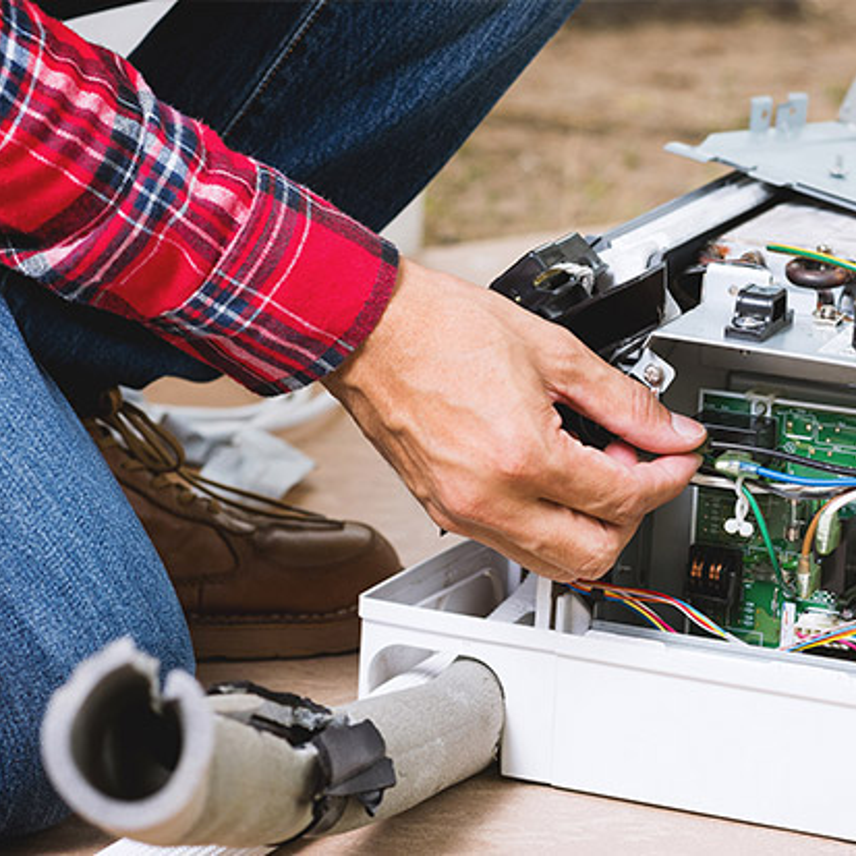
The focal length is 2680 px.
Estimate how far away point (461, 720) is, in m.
1.101
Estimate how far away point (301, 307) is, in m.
1.049
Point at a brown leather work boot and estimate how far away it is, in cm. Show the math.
Position in the image: (243, 550)
Edge pixels: (86, 425), (355, 637)
Apparent span = √((355 − 86)² + (637 − 425)²) = 342 px
Actual span ≈ 16.6 cm
Distance = focal length × actual span ÷ apparent span = 2680 × 16.6 ÷ 342 = 130.1 cm
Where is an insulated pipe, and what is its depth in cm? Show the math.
Position in the image: (245, 763)
Edge pixels: (42, 759), (498, 743)
Apparent span = √((498 − 42)² + (759 − 743)²) = 456 px
Actual span ≈ 15.5 cm
Distance = focal length × actual span ÷ apparent span = 2680 × 15.5 ÷ 456 = 91.1 cm
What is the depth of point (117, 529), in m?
1.128
